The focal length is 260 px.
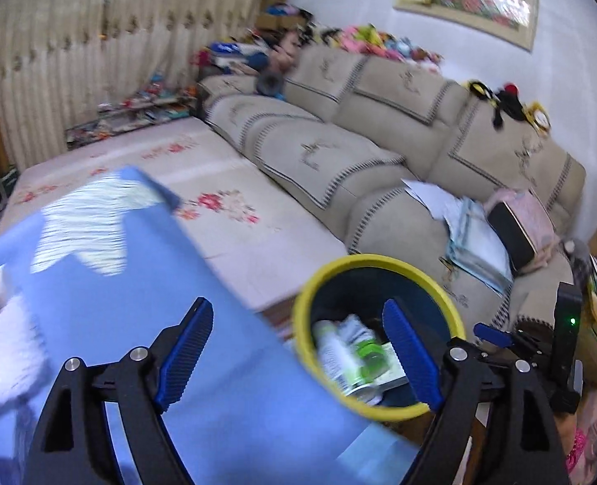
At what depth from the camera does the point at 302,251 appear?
3.298 feet

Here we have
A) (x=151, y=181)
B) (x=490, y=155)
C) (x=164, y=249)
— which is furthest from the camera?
(x=490, y=155)

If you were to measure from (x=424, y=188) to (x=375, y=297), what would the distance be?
0.784 metres

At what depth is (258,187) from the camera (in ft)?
4.228

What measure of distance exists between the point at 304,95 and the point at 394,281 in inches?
68.09

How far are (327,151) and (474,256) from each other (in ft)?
2.383

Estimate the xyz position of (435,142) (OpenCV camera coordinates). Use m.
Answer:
(0.710, -0.513, 1.111)

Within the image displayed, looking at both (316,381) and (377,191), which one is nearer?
(316,381)

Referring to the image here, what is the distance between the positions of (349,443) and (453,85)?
1554 mm

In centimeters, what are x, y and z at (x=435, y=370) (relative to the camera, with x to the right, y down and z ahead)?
(4.3, 4.1, 6.4)

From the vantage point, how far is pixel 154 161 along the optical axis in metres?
1.359

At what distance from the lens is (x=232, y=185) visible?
1.267 m

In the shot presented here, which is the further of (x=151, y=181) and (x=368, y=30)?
(x=368, y=30)

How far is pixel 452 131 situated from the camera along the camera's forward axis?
104.9 cm

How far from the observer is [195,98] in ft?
6.467

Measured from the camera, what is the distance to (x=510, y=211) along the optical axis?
62.9 cm

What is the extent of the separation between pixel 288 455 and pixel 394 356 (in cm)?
26.8

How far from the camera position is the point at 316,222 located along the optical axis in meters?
1.150

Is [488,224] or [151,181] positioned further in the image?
[488,224]

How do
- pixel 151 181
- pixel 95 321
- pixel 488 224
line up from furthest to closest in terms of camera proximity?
pixel 488 224 → pixel 151 181 → pixel 95 321

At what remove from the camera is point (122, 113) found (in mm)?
1661

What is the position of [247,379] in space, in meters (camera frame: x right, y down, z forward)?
(-0.039, 0.107, 0.176)

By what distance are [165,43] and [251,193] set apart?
1.990 m
